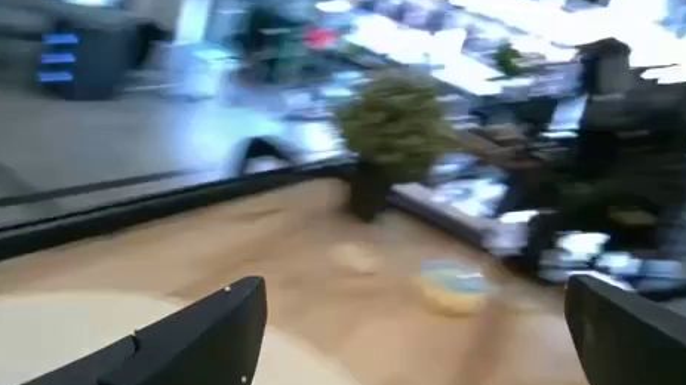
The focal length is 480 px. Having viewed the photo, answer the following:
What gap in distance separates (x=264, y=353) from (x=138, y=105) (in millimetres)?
3791

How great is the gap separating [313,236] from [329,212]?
3.56 inches

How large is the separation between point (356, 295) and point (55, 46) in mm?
3550

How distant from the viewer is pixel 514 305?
22.94 inches

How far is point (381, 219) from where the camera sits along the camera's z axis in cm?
70.1

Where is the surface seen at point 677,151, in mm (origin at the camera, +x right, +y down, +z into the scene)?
(335, -41, 457)

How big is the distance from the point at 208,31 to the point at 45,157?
2.334 m

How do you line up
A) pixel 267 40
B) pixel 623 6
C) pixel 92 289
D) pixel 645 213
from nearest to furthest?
1. pixel 92 289
2. pixel 645 213
3. pixel 623 6
4. pixel 267 40

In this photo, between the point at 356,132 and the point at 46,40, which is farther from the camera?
the point at 46,40

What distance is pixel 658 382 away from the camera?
0.072 metres

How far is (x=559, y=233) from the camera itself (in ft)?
2.262

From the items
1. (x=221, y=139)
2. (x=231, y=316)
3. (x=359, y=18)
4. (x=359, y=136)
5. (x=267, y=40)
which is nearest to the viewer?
(x=231, y=316)

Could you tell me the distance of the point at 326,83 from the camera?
4220 mm

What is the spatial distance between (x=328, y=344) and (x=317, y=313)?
4.2 centimetres

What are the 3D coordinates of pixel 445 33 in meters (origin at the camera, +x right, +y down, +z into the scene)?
(0.768, -1.183, 3.589)

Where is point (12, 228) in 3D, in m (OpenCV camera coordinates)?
(-0.243, 0.027, 0.368)

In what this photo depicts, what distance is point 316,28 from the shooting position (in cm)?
420.0

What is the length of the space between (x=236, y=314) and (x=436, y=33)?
12.516 feet

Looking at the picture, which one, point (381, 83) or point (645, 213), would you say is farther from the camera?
point (381, 83)

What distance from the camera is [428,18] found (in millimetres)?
3650

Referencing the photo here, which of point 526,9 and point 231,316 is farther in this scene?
point 526,9

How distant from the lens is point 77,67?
11.111 ft

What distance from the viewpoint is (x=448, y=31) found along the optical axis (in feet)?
11.741
